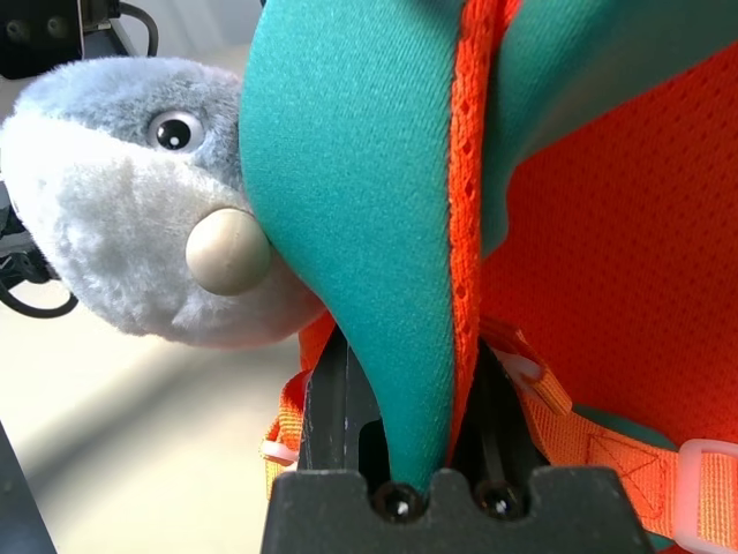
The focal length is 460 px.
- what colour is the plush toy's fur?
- grey and white
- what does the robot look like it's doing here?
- it seems to be gripping a piece of teal and orange fabric gear next to a plush toy.
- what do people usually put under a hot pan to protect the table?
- a trivet or heat mat
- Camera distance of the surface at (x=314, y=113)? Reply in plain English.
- Somewhere near 7.5 cm.
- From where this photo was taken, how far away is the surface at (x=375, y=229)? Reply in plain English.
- Looks like 7.2 cm.
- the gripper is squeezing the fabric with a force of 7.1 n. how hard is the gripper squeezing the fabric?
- it's squeezing with a force of 7.1 n.
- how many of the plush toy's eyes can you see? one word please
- one
